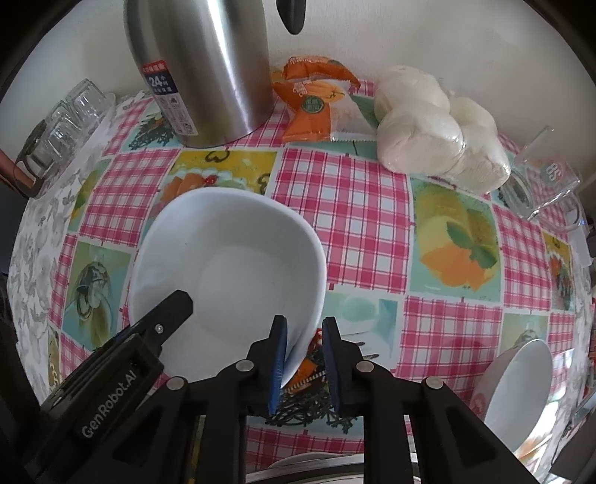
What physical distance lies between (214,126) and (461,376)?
0.332 metres

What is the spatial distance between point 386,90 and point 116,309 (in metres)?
0.336

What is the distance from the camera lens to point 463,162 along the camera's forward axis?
0.155m

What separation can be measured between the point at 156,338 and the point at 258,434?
11.6 centimetres

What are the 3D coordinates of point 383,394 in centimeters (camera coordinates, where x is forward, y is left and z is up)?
(6.1, -2.6, -4.2)

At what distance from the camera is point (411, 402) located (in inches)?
2.40

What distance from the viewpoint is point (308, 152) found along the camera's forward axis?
0.203 metres

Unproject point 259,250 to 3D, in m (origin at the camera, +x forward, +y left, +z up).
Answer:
(0.155, 0.029, 0.008)

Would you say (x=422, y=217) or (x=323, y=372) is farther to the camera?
(x=422, y=217)

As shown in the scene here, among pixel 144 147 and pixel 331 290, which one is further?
pixel 144 147

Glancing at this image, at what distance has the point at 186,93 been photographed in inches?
5.37

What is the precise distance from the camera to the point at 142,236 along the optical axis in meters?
0.183

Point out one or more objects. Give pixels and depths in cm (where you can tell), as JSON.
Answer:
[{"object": "pink-check plastic tablecloth", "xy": [346, 209], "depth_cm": 18.6}, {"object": "steel thermos jug", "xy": [209, 71]}, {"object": "white glazed ceramic bowl", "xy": [227, 276], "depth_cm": 15.7}]

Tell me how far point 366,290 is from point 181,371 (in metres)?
0.140

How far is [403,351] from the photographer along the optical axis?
158 mm

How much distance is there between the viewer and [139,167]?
0.673 feet

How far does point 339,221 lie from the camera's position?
18.4 centimetres

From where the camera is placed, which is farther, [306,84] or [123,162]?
[123,162]
